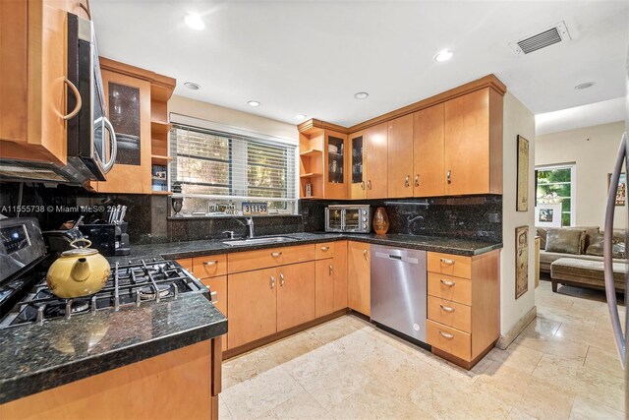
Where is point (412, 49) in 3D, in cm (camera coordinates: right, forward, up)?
(66, 176, 108)

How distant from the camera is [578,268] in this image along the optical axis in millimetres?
3531

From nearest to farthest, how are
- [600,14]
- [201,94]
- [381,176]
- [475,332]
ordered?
[600,14], [475,332], [201,94], [381,176]

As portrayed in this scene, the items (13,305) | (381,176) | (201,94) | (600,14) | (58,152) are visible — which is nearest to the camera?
(58,152)

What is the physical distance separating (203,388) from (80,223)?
1621 millimetres

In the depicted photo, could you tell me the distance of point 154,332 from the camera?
0.69 meters

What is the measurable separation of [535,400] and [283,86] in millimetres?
2947

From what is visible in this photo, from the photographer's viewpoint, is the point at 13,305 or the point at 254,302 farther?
the point at 254,302

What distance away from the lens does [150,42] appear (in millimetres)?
1689

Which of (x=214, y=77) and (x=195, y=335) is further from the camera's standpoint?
(x=214, y=77)

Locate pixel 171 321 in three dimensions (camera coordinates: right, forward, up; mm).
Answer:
(-419, 766, -325)

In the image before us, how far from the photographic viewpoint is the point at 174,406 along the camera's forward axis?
71 cm

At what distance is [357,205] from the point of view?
339 cm

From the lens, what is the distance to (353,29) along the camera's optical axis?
157 cm

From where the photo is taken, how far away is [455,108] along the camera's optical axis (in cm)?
237

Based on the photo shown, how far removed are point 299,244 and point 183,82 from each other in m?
1.75

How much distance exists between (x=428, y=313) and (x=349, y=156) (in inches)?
82.9

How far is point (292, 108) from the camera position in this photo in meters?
2.81

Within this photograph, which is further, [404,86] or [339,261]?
[339,261]

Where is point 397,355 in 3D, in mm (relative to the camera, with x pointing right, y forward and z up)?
(704, 2217, -1233)

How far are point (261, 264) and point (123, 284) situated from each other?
4.20 feet

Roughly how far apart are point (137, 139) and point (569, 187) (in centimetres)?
668

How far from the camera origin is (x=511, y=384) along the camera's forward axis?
1858mm
